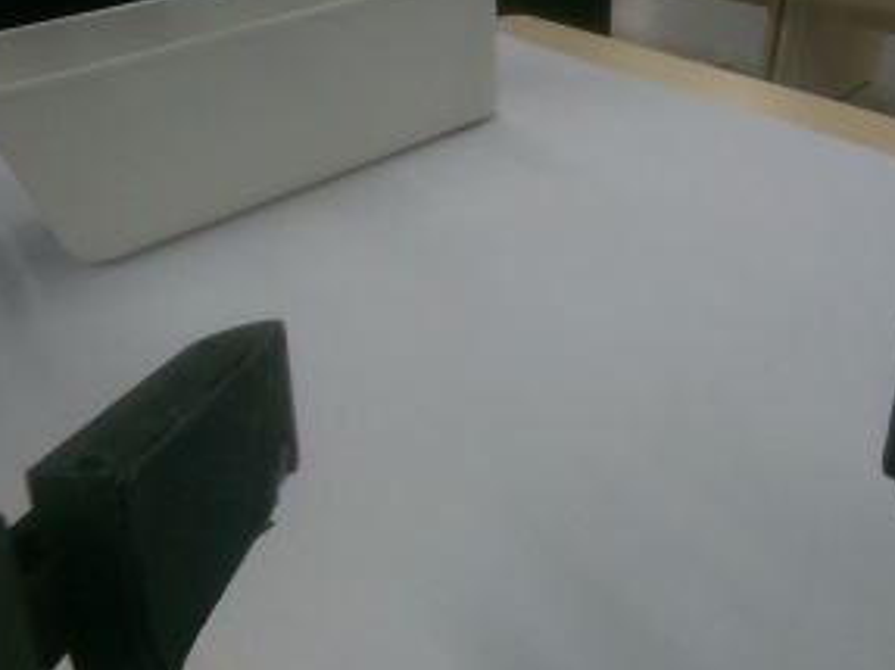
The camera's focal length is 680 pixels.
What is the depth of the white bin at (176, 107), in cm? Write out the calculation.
Actual span ≈ 25.8 cm
Edge pixels: (3, 156), (494, 50)
Apparent span = sqrt((494 - 3)^2 + (156 - 50)^2) = 502 px
Distance from the camera = focal length * actual span / apparent span = 680 * 25.8 / 502 = 34.9 cm
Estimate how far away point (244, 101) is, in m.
0.337
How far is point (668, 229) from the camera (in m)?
0.337
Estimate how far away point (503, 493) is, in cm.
22.2
